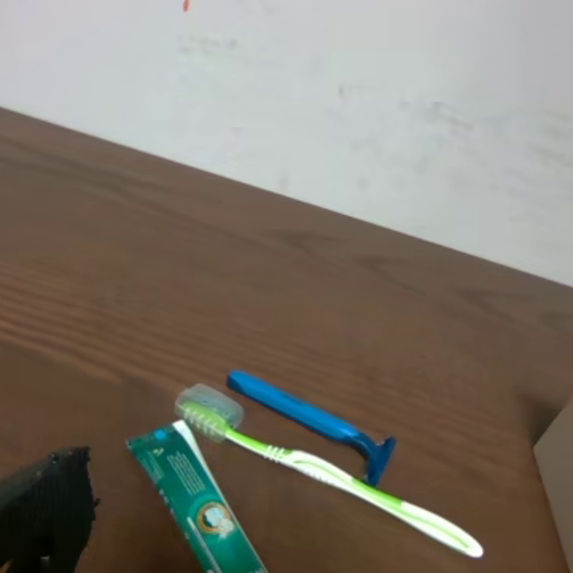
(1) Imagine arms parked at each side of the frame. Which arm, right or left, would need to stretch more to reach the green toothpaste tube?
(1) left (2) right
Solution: (2)
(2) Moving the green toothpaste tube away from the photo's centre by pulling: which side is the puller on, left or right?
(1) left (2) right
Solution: (1)
